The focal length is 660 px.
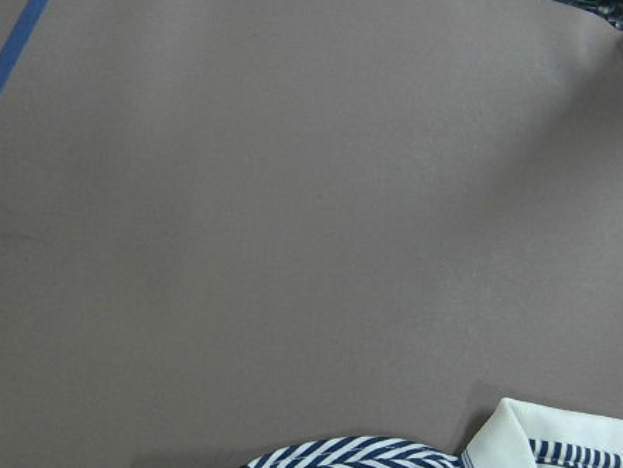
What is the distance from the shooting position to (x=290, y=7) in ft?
1.36

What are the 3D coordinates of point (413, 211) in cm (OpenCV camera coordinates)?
(5.9, -1.3, 38.7)

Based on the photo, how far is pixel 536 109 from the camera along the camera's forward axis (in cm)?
43.8

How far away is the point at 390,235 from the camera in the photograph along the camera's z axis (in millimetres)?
377

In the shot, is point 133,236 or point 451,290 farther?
point 451,290

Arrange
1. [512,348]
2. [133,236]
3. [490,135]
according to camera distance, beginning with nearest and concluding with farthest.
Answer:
[133,236] → [512,348] → [490,135]

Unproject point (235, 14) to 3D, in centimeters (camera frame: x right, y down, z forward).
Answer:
(-4.6, -13.3, 40.1)

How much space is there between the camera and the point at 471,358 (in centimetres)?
36.5

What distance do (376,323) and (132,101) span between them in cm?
18.2

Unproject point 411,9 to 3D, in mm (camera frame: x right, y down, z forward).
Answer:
(65, -146, 439)

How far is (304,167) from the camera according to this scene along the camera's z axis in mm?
377

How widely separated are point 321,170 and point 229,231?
0.07m

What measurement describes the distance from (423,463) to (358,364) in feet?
0.19

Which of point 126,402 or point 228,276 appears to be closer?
point 126,402

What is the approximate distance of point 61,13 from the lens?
1.211 feet

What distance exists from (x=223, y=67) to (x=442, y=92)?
13.9cm

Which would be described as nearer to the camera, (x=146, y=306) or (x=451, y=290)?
(x=146, y=306)

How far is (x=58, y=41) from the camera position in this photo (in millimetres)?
362

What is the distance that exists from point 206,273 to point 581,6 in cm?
41.0

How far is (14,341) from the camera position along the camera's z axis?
11.87 inches

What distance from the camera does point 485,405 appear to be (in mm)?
359

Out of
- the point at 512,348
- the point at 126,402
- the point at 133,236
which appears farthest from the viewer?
the point at 512,348

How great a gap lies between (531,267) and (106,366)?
24.8cm
